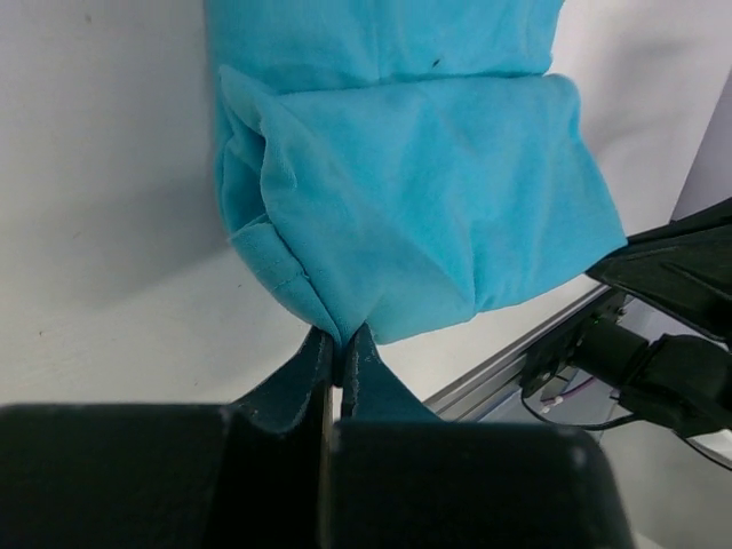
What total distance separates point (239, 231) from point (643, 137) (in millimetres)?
414

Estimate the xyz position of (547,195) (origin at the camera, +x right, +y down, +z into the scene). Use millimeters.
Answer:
(88, -39, 213)

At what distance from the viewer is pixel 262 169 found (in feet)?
0.459

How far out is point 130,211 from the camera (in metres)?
0.152

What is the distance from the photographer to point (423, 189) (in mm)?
174

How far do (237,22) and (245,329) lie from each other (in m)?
0.125

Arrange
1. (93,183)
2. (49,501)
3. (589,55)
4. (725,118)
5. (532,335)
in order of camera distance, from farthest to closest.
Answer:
(725,118)
(532,335)
(589,55)
(93,183)
(49,501)

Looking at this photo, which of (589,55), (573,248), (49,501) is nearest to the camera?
(49,501)

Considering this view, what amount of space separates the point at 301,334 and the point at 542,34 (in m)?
0.201

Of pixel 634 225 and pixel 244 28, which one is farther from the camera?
pixel 634 225

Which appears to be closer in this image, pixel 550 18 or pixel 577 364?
pixel 550 18

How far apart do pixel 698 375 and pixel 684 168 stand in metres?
0.260

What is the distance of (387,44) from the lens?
0.178 m

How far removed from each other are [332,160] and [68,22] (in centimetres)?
8.2

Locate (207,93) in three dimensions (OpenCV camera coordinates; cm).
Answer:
(-5.3, -6.3, 15.2)

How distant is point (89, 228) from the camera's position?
0.480ft

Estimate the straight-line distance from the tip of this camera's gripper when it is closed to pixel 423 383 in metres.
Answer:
0.203

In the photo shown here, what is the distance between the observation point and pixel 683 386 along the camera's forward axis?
1.292ft

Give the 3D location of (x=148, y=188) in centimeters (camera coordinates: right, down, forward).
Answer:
(-7.4, -3.1, 15.3)

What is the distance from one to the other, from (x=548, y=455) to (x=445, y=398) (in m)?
0.350

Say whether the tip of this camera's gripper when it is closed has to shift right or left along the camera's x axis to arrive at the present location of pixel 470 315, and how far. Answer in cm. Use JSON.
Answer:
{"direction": "right", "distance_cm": 5.1}

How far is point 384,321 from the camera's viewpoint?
154 millimetres

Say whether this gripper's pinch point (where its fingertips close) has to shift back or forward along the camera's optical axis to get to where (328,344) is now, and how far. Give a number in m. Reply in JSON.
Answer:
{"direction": "back", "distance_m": 0.030}

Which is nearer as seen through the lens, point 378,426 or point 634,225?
point 378,426

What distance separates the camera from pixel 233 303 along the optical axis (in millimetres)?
196

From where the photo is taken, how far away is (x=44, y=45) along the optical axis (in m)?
0.120

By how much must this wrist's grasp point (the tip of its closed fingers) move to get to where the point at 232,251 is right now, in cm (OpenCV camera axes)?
(-4.8, -2.9, 3.5)
